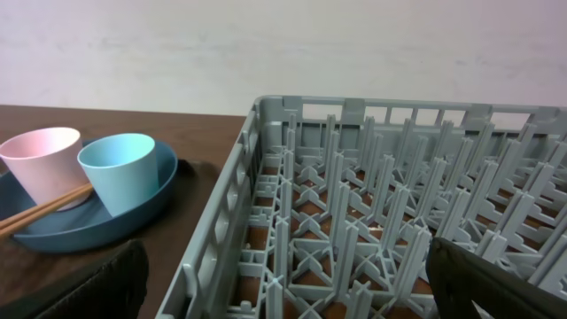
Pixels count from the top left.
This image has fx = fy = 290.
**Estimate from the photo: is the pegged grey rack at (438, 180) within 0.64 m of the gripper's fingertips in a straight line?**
Yes.

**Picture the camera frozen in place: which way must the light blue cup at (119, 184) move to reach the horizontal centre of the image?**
Right.

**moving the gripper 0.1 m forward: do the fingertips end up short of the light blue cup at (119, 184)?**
Yes.

